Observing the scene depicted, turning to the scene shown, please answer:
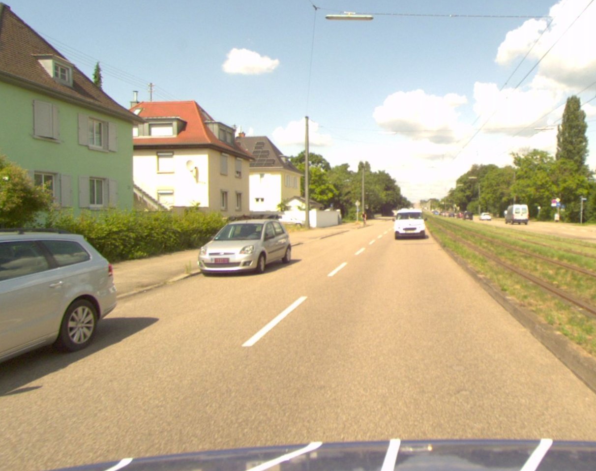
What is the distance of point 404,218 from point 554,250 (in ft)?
45.1

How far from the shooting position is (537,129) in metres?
35.4

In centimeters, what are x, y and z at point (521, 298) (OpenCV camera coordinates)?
(380, 108, 697)

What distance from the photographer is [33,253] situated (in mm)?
5911

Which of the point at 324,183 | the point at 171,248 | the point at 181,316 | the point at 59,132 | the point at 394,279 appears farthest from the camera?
the point at 324,183

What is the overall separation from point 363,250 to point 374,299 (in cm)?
1077

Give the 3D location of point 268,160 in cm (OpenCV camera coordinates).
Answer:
(-286, -919, 5627)

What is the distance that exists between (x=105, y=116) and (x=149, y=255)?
1091 centimetres

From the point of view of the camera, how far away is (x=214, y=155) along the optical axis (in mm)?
37917

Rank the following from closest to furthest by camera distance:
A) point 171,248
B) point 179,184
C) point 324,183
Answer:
point 171,248 → point 179,184 → point 324,183

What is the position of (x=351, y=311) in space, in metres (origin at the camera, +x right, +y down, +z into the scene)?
(1.01, 1.31, 7.78)

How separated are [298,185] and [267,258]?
162ft

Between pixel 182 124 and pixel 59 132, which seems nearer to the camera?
pixel 59 132

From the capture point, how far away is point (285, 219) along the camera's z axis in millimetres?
46694

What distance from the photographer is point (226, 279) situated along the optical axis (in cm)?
1298

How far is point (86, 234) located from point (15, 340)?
36.6ft

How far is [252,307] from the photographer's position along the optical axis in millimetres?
8954

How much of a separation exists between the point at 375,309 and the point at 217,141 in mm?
32865

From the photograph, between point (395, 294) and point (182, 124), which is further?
point (182, 124)

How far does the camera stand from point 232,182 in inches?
1627

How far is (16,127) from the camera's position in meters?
20.5

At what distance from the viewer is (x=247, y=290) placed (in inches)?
427

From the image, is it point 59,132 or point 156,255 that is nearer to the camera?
point 156,255
